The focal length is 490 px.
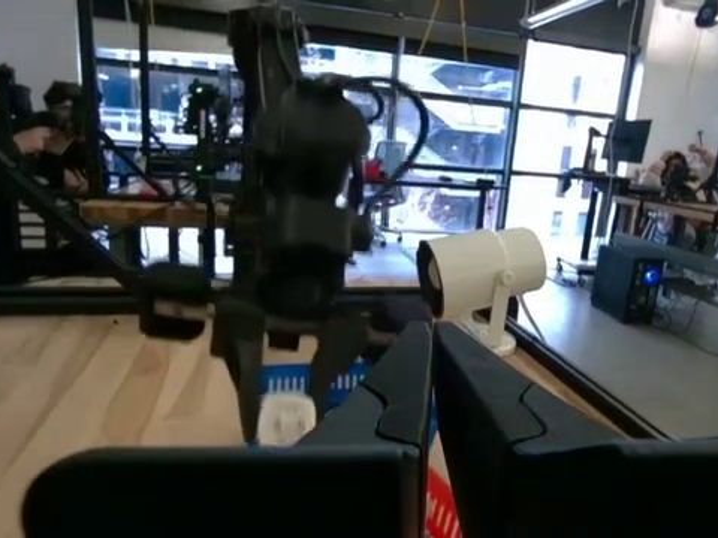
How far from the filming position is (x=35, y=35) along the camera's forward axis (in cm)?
307.5

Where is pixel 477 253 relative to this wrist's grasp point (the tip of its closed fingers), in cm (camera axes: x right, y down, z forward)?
(13.3, -3.8, 50.3)

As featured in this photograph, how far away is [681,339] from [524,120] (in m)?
2.437

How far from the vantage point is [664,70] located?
4006mm

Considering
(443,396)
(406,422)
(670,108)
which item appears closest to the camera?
(406,422)

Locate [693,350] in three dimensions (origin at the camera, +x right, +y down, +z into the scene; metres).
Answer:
(2.029, 0.495, 2.809)

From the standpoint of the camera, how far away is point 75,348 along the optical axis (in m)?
0.593

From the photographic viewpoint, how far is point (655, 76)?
4.047 meters

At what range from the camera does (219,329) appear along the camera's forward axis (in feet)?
1.017

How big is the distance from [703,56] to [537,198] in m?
1.758

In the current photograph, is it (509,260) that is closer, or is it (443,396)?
(443,396)

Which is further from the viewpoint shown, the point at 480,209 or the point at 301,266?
the point at 480,209

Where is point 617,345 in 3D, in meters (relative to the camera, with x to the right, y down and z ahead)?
(1.539, 0.459, 2.801)

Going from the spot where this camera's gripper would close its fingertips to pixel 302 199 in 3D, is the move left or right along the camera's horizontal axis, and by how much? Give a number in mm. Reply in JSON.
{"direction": "left", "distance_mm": 53}

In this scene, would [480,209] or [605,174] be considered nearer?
[605,174]

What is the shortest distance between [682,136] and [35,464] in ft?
15.434

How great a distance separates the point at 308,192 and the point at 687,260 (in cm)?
343.0

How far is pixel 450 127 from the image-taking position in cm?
442.0

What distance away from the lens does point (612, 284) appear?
3.267 m

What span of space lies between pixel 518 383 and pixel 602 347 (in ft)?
10.149

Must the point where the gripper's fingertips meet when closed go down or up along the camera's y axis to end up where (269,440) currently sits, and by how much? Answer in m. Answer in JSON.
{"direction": "down", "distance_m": 0.081}

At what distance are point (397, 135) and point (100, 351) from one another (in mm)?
4198

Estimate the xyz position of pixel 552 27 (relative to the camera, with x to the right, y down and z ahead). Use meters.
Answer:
(1.768, -2.205, 4.291)

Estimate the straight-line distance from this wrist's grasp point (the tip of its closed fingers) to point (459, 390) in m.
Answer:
0.029

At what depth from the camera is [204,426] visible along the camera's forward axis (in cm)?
45.6

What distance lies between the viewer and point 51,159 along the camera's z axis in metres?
1.871

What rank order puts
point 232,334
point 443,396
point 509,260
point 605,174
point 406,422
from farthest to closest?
1. point 605,174
2. point 509,260
3. point 232,334
4. point 443,396
5. point 406,422
